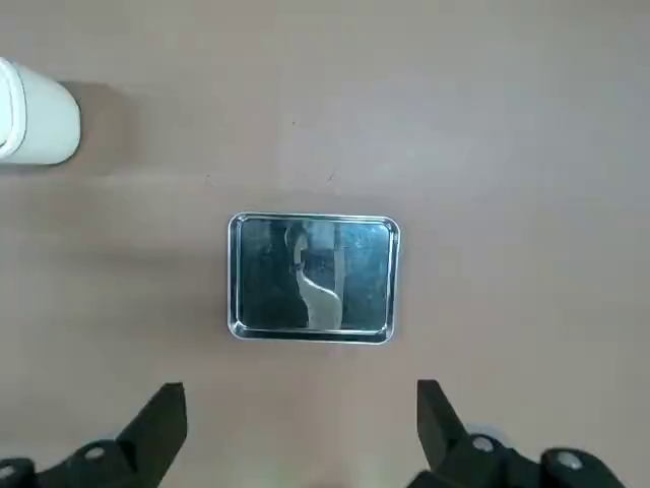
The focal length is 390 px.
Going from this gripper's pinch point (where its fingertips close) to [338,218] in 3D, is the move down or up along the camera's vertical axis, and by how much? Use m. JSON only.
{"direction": "up", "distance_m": 0.098}

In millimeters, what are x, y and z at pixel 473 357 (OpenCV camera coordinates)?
(244, 184, 647)

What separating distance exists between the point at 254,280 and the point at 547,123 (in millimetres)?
516

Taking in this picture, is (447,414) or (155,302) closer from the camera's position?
(447,414)

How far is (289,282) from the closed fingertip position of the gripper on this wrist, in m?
0.476

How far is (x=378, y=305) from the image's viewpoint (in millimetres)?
633

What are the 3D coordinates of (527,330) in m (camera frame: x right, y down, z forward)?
(0.330, 0.140, 0.641)

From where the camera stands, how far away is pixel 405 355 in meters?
0.649

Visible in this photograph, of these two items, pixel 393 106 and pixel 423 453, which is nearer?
pixel 393 106

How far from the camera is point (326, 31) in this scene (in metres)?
0.585

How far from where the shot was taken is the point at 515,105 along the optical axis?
595mm

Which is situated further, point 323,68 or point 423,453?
point 423,453

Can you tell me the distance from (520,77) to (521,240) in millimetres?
248

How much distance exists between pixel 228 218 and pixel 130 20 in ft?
1.073

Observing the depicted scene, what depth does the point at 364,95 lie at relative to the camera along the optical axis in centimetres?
59.6

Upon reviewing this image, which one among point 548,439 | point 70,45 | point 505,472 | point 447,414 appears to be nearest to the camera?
point 505,472

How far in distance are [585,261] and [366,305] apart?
0.358m

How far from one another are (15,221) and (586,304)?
3.049ft

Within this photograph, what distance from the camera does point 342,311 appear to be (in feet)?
2.083

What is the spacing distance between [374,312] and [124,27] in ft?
1.905

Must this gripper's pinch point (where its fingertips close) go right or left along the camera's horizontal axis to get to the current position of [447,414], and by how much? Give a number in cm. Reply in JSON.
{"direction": "right", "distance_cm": 4.4}

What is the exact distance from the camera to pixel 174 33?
587 millimetres

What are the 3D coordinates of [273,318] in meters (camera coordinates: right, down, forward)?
(-0.085, 0.118, 0.637)

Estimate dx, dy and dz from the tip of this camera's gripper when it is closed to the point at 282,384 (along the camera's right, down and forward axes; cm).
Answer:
(-6.4, 17.8, 50.1)

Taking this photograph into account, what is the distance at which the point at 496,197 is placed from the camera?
614mm

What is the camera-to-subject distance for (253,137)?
23.87 inches

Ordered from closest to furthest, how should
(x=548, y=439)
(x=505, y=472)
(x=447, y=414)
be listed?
(x=505, y=472) → (x=447, y=414) → (x=548, y=439)
